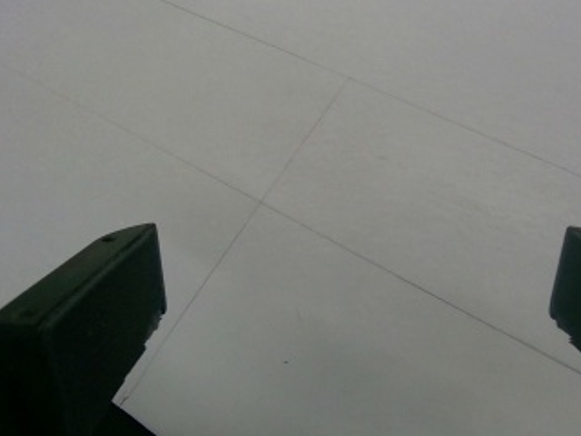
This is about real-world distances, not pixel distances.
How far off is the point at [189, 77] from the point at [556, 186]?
0.213 meters

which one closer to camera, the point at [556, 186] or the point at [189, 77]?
the point at [556, 186]

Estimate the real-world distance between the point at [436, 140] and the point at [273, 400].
0.152 meters

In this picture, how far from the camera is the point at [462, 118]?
0.211 meters

